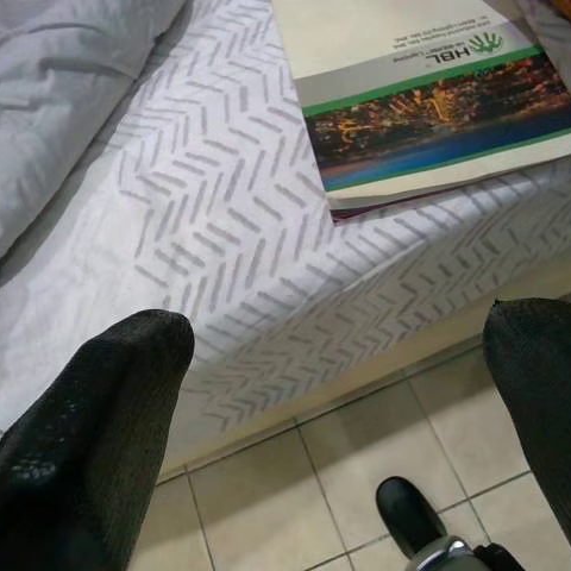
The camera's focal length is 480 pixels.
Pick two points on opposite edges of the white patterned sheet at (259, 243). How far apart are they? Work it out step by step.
True span ≈ 36.3 cm
Endpoints: (154, 52), (333, 377)
Apparent span = √((333 − 154)² + (377 − 52)²) = 371 px
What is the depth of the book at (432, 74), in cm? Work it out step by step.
True span ≈ 19.6 cm
Endpoints: (302, 111), (539, 45)
Apparent span = √((539 − 302)² + (111 − 45)²) = 246 px
Distance from the camera = focal length × true span ÷ apparent span = 480 × 19.6 ÷ 246 = 38.2 cm
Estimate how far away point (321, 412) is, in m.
0.755
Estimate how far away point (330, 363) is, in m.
0.475
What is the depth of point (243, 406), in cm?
47.6
